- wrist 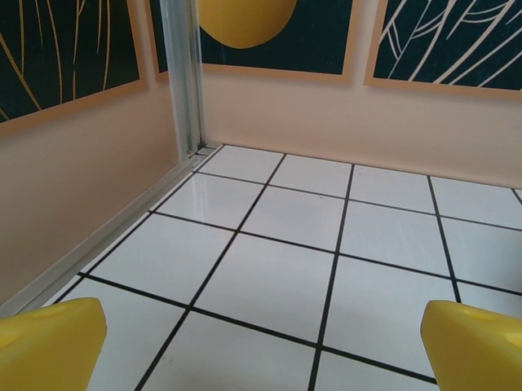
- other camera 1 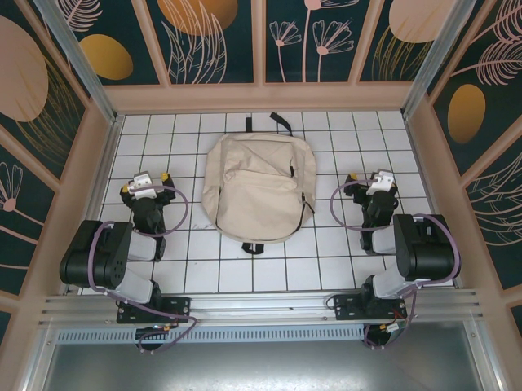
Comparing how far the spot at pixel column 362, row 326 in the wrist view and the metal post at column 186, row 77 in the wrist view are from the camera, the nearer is the spot at pixel column 362, row 326 in the wrist view.
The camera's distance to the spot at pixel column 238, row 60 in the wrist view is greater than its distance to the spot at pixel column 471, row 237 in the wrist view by 15.6 centimetres.
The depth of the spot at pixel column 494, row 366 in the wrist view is 6.7 centimetres.
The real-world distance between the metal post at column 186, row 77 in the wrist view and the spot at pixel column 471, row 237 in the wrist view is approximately 42.7 centimetres.
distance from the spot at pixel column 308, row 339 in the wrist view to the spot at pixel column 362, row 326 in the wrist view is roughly 4.2 centimetres
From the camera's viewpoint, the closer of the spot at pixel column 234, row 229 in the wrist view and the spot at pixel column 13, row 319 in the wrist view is the spot at pixel column 13, row 319 in the wrist view.
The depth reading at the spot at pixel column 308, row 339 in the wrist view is 22.5 centimetres.
